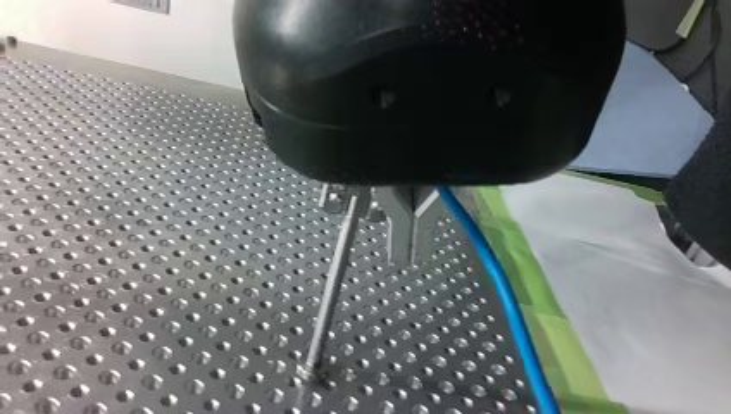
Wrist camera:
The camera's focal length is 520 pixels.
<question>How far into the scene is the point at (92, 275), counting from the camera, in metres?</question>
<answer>Approx. 0.315 m.</answer>
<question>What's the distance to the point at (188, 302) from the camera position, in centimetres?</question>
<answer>Approx. 31.5 cm.</answer>
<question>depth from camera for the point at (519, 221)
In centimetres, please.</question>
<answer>Approx. 54.8 cm.</answer>
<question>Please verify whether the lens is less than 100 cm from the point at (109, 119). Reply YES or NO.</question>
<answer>YES.</answer>
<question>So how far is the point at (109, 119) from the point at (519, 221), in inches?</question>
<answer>Approx. 16.4 in.</answer>
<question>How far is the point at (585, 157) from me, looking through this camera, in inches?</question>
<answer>Approx. 31.0 in.</answer>
